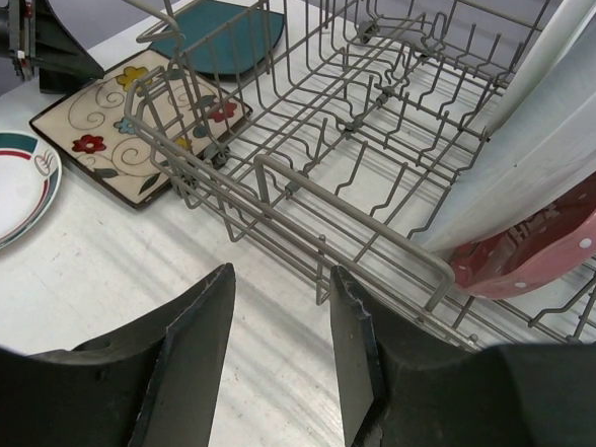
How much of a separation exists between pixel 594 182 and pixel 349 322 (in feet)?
0.800

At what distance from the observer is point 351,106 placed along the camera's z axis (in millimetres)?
533

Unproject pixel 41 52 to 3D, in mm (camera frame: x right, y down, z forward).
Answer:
(-317, -212, 489)

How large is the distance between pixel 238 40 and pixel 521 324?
555mm

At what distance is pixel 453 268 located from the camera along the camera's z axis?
368mm

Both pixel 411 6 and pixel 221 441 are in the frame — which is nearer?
pixel 221 441

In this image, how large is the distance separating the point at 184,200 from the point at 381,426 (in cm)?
42.4

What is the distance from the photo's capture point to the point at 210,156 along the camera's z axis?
1.557 ft

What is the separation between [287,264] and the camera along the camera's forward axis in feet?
1.406

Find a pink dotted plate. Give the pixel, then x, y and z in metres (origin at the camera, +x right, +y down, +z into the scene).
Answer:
(551, 245), at (0.158, 0.014, 0.244)

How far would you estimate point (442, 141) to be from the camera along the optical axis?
49.9 centimetres

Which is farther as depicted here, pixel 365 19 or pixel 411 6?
pixel 365 19

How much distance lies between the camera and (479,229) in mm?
272

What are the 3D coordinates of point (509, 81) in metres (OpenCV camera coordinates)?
(0.288, -0.193, 0.539)

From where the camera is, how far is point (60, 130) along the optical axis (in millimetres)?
512

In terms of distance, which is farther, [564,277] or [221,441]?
[564,277]

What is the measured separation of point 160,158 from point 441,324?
398 mm

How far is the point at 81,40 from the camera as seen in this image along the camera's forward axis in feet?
2.255
